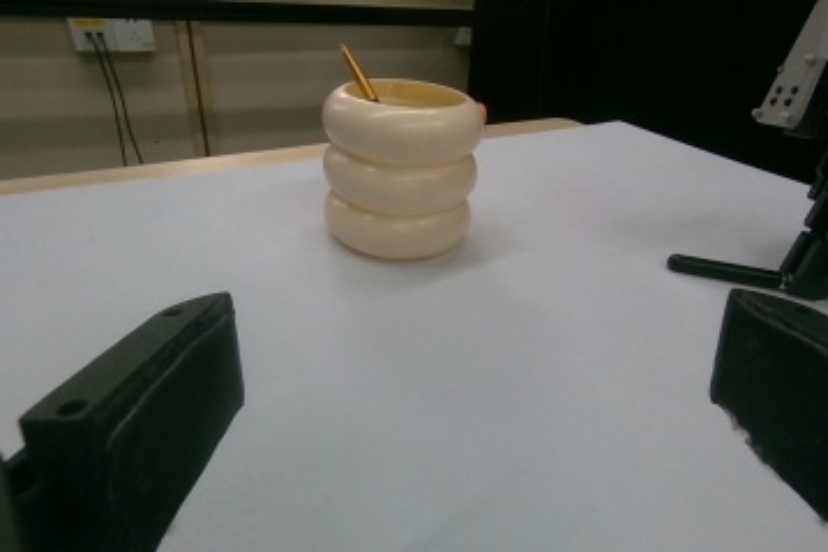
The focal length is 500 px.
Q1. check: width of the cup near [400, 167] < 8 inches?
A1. Yes

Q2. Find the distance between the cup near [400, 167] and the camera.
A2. 11.7 inches

